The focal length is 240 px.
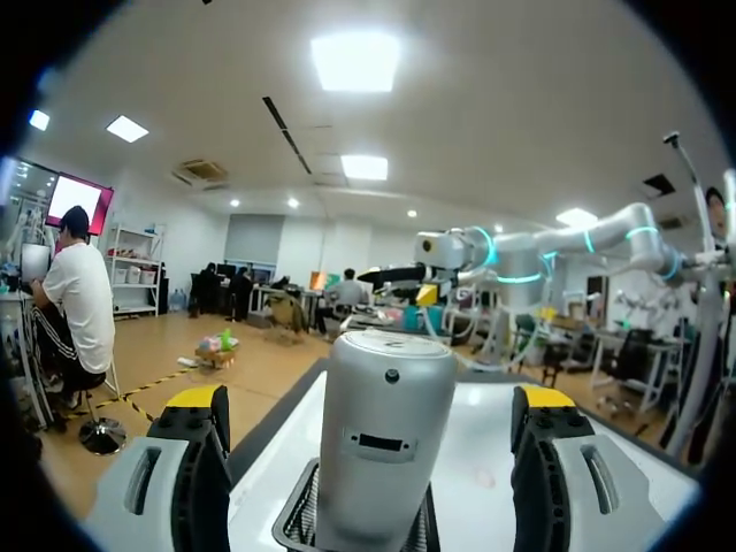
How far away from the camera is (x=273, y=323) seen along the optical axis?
3.793 m

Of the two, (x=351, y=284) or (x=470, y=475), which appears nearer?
(x=470, y=475)

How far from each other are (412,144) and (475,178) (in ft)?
3.515

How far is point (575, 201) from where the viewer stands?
8.309ft

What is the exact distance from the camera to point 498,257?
1.563 feet

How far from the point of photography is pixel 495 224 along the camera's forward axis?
13.764 ft

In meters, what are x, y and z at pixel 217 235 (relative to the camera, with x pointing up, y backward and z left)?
(1.153, -4.753, 3.629)

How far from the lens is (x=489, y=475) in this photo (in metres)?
0.212

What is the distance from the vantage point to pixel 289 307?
3.416 metres

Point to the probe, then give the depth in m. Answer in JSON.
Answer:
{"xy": [385, 450], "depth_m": 0.061}

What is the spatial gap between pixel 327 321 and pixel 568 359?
168.05 inches

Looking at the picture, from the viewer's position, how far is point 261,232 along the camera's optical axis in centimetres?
483.0

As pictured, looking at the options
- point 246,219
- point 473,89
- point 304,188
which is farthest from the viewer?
point 246,219

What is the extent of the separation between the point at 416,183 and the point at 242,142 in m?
2.539

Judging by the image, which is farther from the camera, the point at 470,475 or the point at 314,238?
the point at 314,238

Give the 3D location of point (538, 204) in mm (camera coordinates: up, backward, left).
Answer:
(1277, -3067, -2608)

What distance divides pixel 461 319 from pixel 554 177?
332.8 cm

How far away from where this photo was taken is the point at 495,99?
140.2cm
